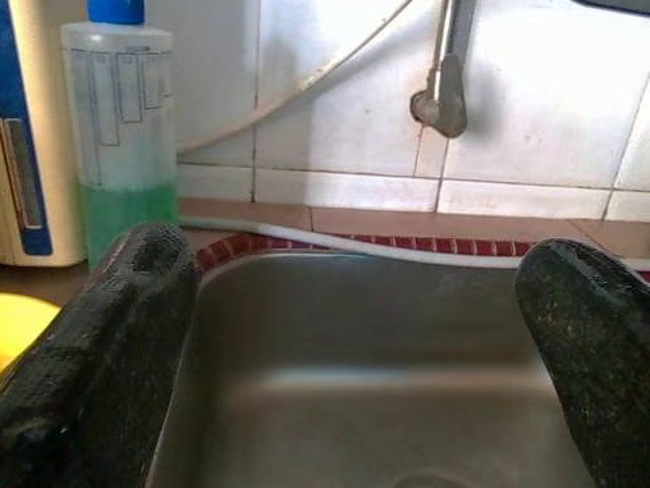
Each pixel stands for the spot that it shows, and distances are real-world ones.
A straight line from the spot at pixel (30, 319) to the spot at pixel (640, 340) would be 24.6 cm long.
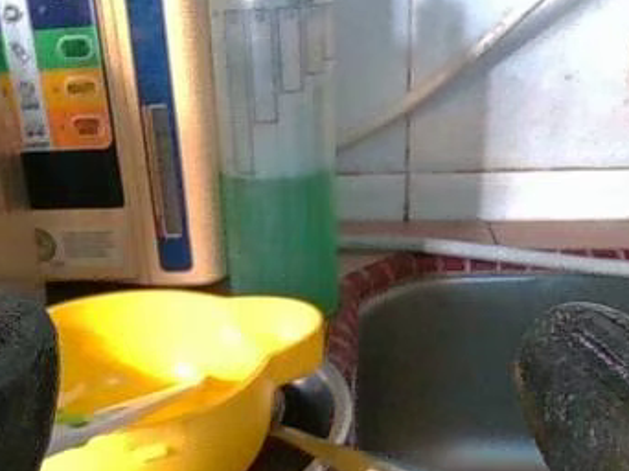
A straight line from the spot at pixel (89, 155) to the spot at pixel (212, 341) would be 15.4 cm long.
